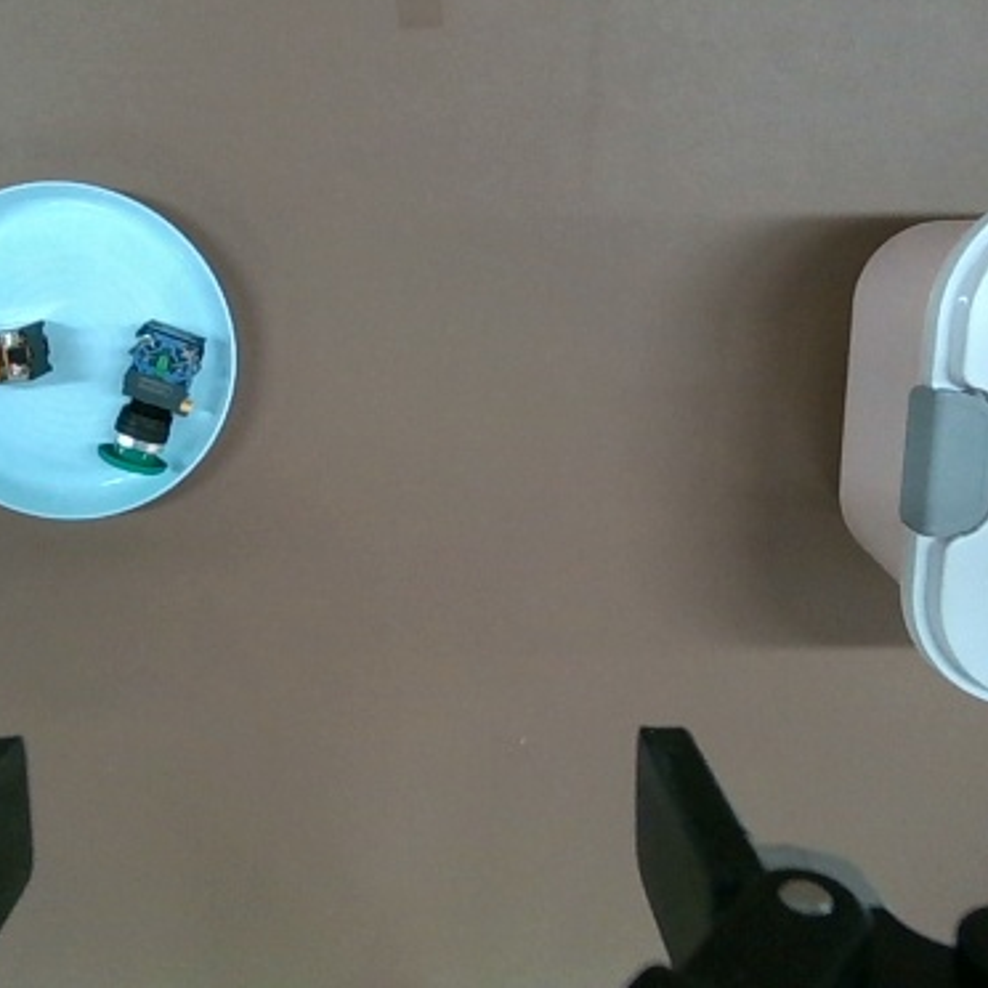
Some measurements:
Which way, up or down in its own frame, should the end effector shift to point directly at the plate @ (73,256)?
up

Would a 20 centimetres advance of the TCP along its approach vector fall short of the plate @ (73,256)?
yes

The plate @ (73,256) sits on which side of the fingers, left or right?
left

